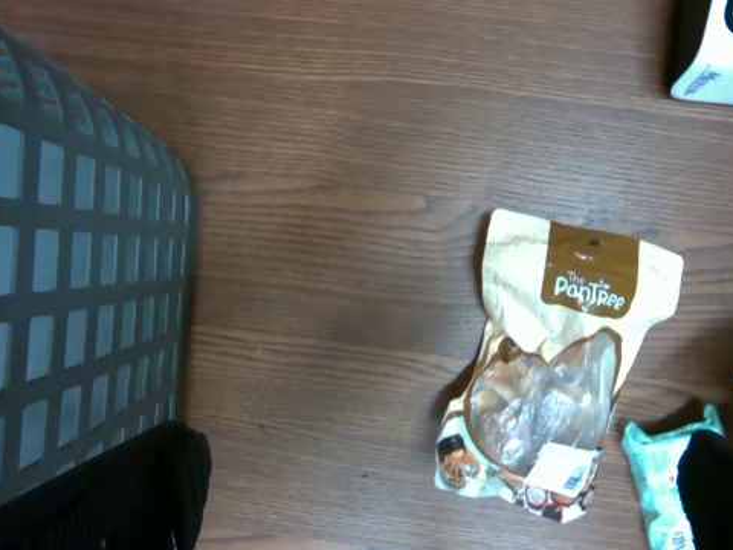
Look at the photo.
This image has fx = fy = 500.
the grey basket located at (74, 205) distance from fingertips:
21.4 cm
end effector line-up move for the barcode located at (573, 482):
10.3 cm right, then 23.1 cm down
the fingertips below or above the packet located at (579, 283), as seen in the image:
below
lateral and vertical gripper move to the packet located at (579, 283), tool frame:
10.0 cm right, then 8.6 cm down
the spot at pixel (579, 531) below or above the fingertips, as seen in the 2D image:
below
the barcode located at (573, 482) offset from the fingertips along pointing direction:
19.5 cm
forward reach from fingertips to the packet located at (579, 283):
24.0 cm
